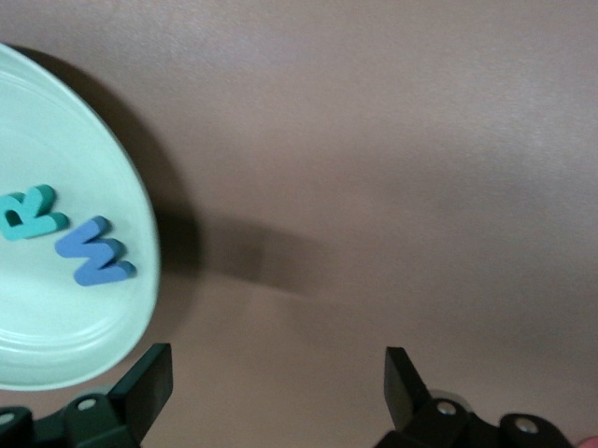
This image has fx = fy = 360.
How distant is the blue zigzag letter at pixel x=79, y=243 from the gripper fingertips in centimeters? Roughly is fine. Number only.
13
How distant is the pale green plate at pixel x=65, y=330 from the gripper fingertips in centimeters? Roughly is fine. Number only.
15
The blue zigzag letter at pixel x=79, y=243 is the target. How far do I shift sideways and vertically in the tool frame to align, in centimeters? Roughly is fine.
left 11, then up 5
